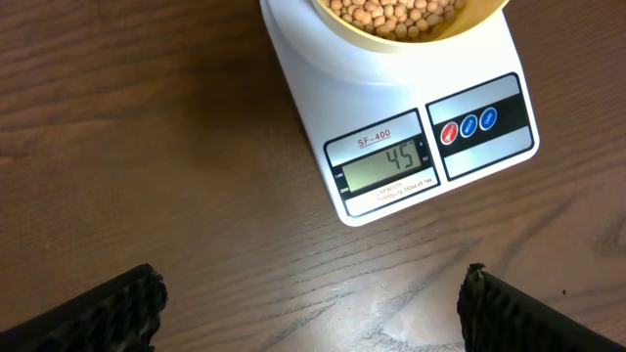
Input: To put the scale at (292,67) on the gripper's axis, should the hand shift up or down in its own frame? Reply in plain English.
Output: In gripper coordinates, the vertical direction toward the scale at (292,67) is up.
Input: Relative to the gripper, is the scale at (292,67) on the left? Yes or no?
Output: yes
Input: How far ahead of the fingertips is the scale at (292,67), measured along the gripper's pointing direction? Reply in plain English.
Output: To be level with the scale at (292,67), the gripper must still advance 0.143 metres.
